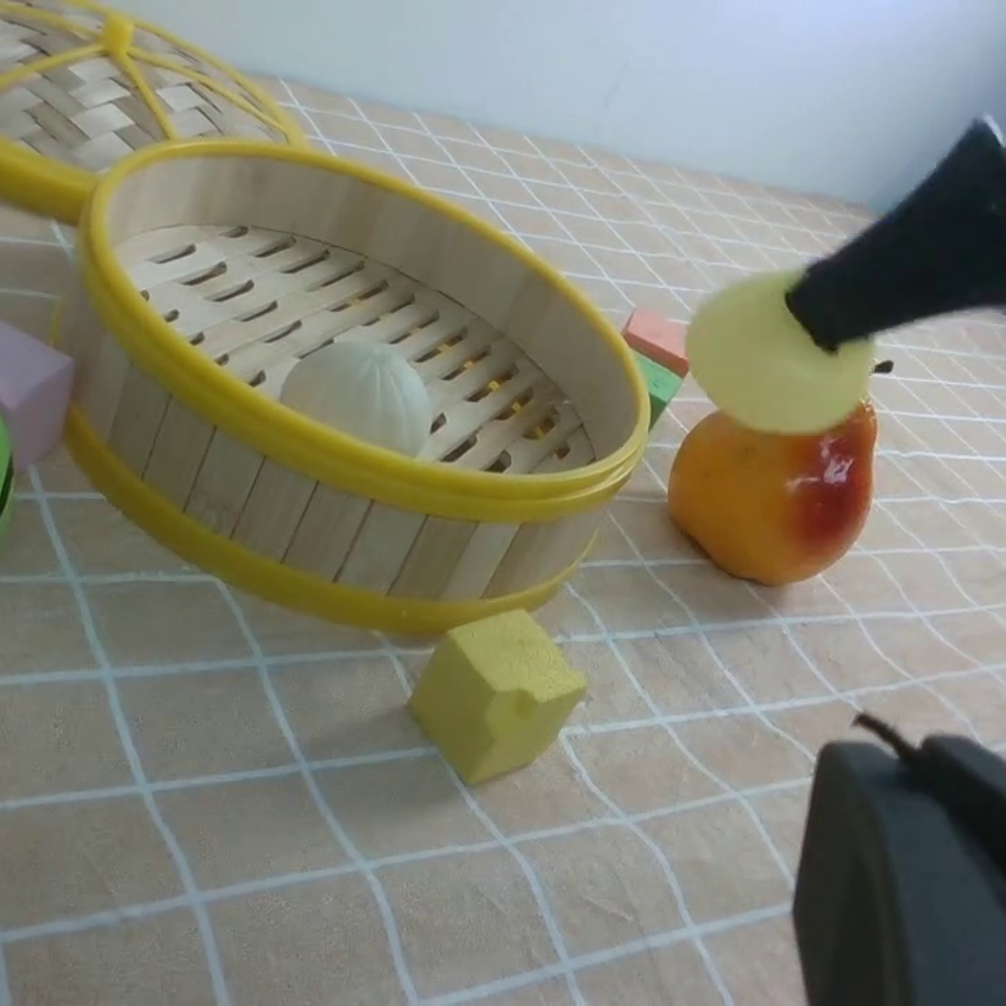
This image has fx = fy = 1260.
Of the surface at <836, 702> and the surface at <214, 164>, the surface at <836, 702> is lower.
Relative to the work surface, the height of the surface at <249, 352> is 24 millimetres.
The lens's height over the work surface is 260 millimetres.
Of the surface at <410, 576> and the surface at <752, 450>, the surface at <752, 450> is higher.
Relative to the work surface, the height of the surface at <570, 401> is 31 millimetres.
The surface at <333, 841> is 0 millimetres above the work surface.
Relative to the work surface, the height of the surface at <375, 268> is 25 millimetres.
